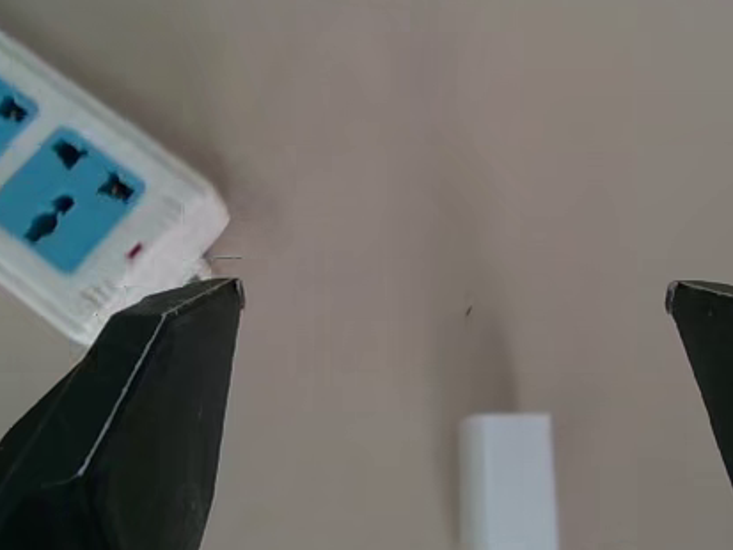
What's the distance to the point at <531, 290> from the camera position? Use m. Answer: Its depth is about 0.239 m.
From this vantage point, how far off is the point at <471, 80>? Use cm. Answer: Somewhere near 25.4 cm.
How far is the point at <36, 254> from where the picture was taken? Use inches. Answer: The point at <36, 254> sits about 7.8 in away.
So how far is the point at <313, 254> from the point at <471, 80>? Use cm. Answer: 8.7 cm
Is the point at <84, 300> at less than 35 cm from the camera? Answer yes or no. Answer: yes
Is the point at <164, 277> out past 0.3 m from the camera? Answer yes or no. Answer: no
